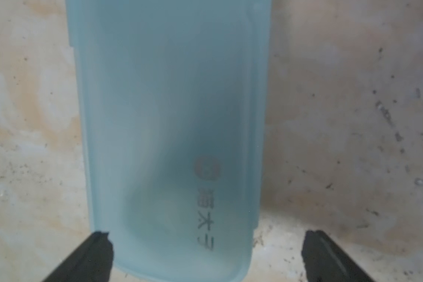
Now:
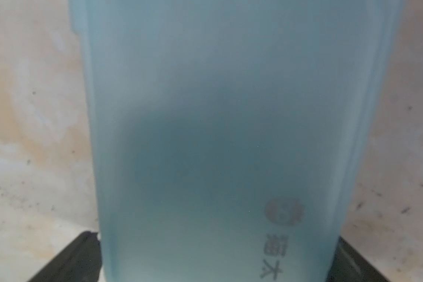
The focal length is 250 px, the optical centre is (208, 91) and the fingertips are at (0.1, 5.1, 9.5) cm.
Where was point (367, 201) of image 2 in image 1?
[295, 177]
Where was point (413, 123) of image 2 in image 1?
[319, 108]
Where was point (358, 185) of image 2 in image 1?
[284, 162]
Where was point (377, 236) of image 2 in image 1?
[310, 211]
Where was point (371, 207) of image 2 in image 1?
[300, 183]
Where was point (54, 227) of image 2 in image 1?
[61, 199]
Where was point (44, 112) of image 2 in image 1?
[56, 107]
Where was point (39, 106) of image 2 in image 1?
[54, 102]
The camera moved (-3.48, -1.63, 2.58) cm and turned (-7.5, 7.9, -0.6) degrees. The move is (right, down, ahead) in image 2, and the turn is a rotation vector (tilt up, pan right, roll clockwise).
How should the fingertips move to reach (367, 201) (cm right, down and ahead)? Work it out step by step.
In image 1: (295, 177)
Lens distortion: small
With the camera's turn undone = (295, 177) rotated by (7.5, -7.9, 0.6) degrees = (255, 140)
Parallax in x = 255 - 367 = -112 px
Pixels from centre = 255 - 208 = 47 px
Depth = (focal length * move right - pixels from centre * move ahead) / parallax = (250 * (-3.48) - 47 * 2.58) / (-112) = (-870 - 121.26) / (-112) = -991.26 / (-112) = 8.9 cm
Right of the camera ~ 5.7 cm
Down from the camera ~ 3.6 cm
Offset = (right, down, depth) - fingertips = (5.7, 3.6, 8.9) - (0.1, 5.1, 9.5) = (5.6, -1.5, -0.6) cm
If I closed now, would that point be between the fingertips? no
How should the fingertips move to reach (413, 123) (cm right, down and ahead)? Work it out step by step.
In image 1: (319, 108)
Lens distortion: small
With the camera's turn undone = (319, 108) rotated by (7.5, -7.9, 0.6) degrees = (280, 76)
Parallax in x = 280 - 413 = -133 px
Pixels from centre = 280 - 208 = 72 px
Depth = (focal length * move right - pixels from centre * move ahead) / parallax = (250 * (-3.48) - 72 * 2.58) / (-133) = (-870 - 185.76) / (-133) = -1055.76 / (-133) = 7.9 cm
Right of the camera = (x - centre x) * depth / focal length = (413 - 208) * 7.9 / 250 = 6.5 cm
Down from the camera = (y - centre y) * depth / focal length = (123 - 91) * 7.9 / 250 = 1.0 cm
Offset = (right, down, depth) - fingertips = (6.5, 1.0, 7.9) - (0.1, 5.1, 9.5) = (6.4, -4.1, -1.6) cm
If I closed now, would that point be between the fingertips? no
